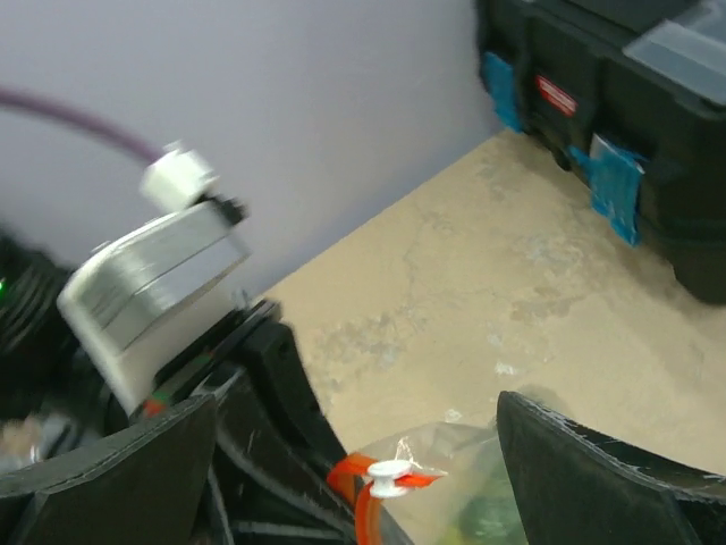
Comparing the toolbox @ <687, 114> and pixel <93, 248>, the more distant object is pixel <93, 248>.
The depth of pixel <24, 32> is 49.1 cm.
The distance of pixel <160, 360> from the toolbox @ <687, 114> is about 33.6 cm.
Between pixel <293, 56> and pixel <160, 360>, the one that comes first in depth is pixel <160, 360>.
The actual distance between pixel <466, 391> and pixel <430, 114> is close to 39.0 cm.
